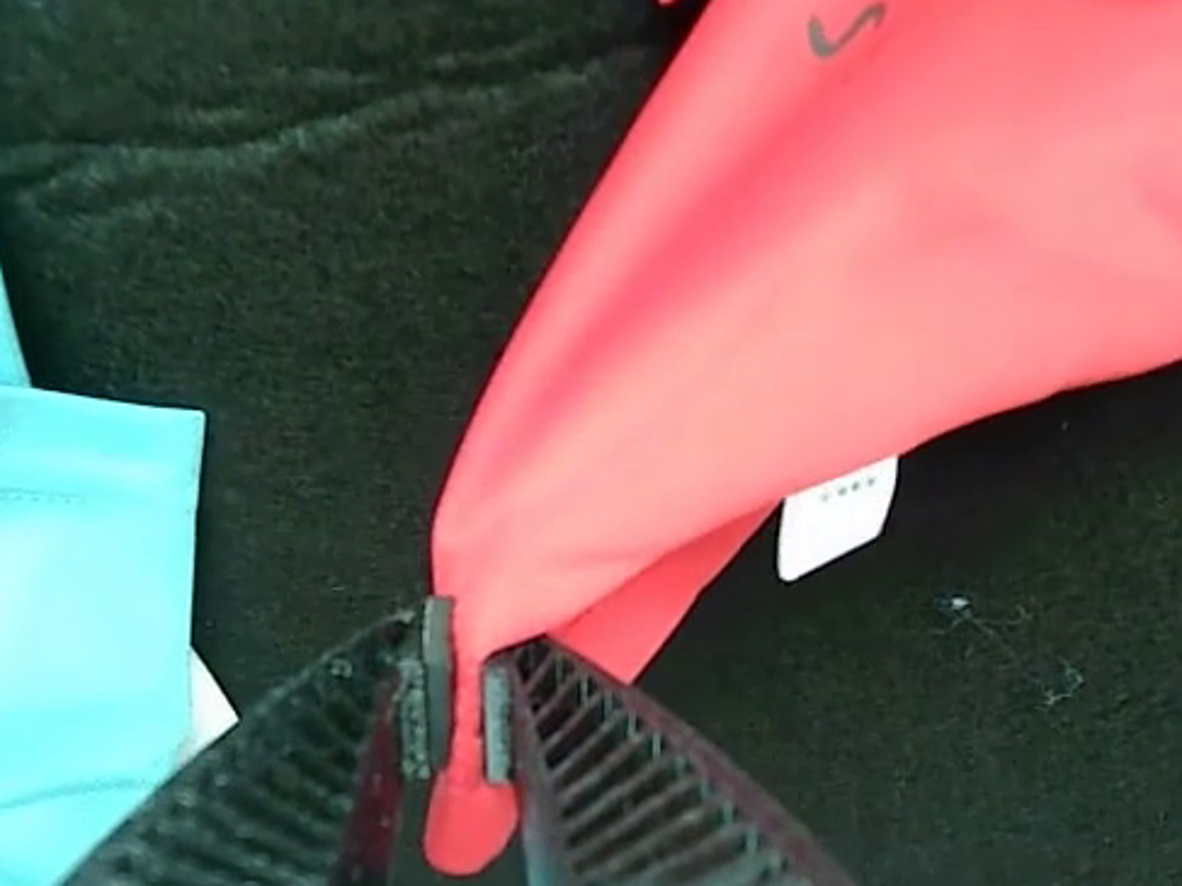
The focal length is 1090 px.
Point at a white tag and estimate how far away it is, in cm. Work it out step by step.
Pixel: (840, 515)
Edges: (777, 546), (895, 488)
Span in the image = √((895 − 777)² + (546 − 488)²) = 131 px
True span ≈ 2.3 cm
Distance = focal length × true span / span in the image = 1090 × 2.3 / 131 = 19.1 cm
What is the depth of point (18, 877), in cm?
17.3
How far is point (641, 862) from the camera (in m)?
0.094
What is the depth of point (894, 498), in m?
0.194
